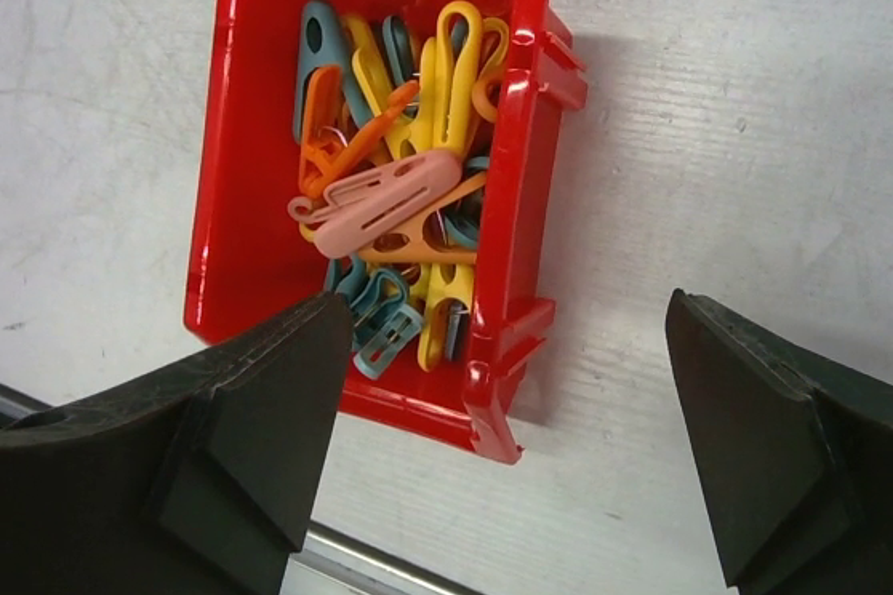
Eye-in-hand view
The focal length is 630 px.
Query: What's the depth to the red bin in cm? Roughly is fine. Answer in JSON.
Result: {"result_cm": 25}
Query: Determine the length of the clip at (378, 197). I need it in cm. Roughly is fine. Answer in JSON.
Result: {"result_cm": 6}
